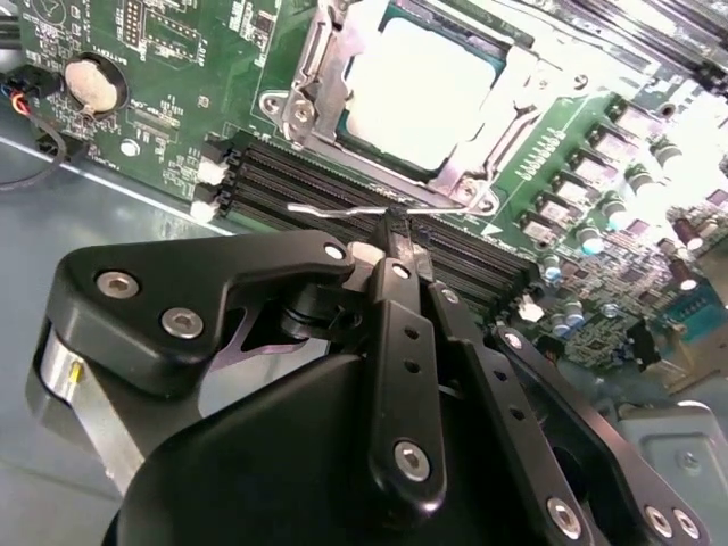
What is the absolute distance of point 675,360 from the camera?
0.649 ft

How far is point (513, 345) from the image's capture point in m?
0.116

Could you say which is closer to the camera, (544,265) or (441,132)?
(441,132)

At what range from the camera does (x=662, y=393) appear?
8.08 inches

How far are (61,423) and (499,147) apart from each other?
151 millimetres

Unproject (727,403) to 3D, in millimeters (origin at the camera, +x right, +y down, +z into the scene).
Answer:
(147, 53, 179)

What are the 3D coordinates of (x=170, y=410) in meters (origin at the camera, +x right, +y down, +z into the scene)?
(-0.029, 0.021, 0.068)

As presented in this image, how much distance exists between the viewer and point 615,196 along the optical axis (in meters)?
0.174

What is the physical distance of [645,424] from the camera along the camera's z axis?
0.185m

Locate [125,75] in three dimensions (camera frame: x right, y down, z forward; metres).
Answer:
(-0.091, -0.075, 0.172)

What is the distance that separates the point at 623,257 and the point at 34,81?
24.7 centimetres

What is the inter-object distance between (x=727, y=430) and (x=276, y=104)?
0.216 m

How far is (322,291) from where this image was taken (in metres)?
0.106

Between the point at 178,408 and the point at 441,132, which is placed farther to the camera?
the point at 441,132

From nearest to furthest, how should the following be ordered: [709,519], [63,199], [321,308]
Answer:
[321,308], [709,519], [63,199]

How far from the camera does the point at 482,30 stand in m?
0.140

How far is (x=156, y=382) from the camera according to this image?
0.067 meters

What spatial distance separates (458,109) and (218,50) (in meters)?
0.088

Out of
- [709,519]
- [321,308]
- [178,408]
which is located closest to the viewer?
[178,408]

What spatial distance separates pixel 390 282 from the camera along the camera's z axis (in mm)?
111

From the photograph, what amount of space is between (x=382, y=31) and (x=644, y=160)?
0.346ft

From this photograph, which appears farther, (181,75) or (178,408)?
(181,75)

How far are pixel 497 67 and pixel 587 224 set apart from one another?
0.078 metres
